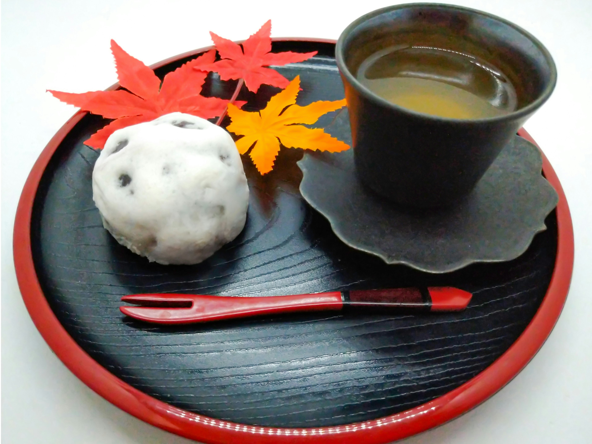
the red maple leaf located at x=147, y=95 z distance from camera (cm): 26.9
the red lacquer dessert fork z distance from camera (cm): 21.9
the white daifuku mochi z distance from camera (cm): 22.0
